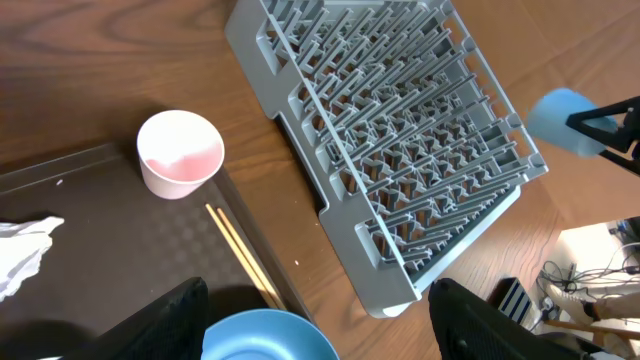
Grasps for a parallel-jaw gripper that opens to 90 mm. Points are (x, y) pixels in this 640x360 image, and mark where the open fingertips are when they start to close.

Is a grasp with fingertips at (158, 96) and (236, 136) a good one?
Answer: No

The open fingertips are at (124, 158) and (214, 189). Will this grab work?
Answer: Yes

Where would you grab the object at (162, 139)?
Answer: [[130, 149], [217, 180]]

